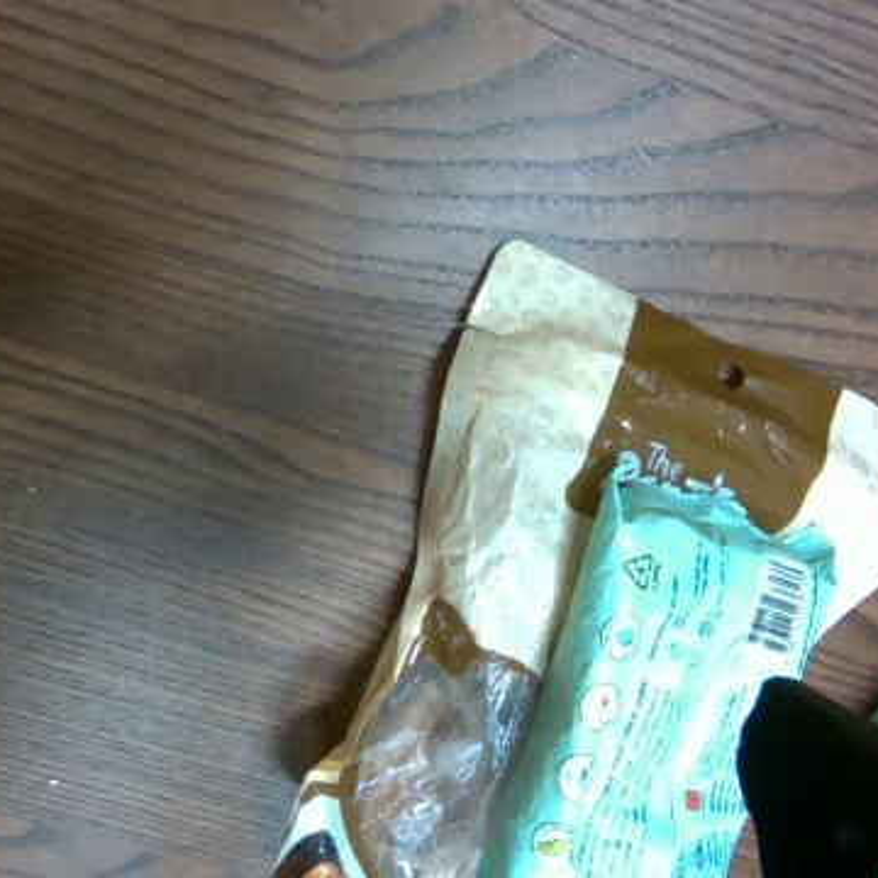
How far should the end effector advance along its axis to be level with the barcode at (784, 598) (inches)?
4 in.
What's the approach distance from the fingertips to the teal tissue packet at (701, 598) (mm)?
97 mm.
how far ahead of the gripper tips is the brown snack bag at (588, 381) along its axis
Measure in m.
0.13 m.
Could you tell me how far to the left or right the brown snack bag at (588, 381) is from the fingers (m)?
0.07 m right.
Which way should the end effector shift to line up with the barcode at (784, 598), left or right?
Right.
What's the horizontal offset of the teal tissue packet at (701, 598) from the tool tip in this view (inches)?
4 in right.
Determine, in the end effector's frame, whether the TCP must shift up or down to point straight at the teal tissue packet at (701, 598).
Down.
